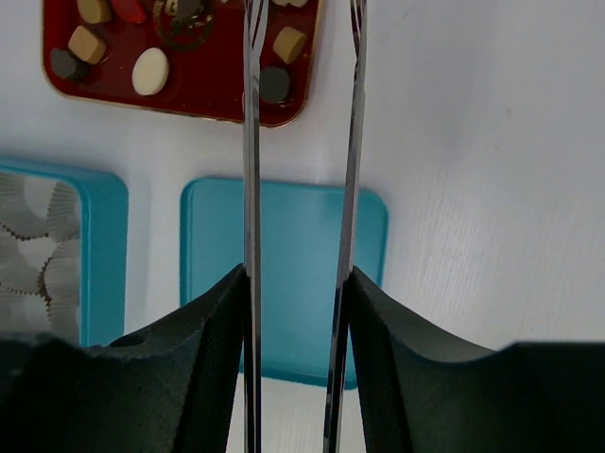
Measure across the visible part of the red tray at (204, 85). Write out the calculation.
Actual span ≈ 17.5 cm
Opposite edges: (43, 58), (242, 60)
Span in the image = sqrt((242 - 43)^2 + (60 - 58)^2) = 199 px
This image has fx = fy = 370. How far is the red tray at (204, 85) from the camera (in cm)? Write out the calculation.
Depth = focal length * actual span / span in the image = 370 * 17.5 / 199 = 32.5 cm
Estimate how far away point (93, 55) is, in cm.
31.9
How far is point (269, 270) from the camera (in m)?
0.34
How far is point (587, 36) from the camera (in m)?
0.27
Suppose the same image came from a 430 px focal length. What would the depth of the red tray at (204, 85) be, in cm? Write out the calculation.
Depth = focal length * actual span / span in the image = 430 * 17.5 / 199 = 37.8 cm
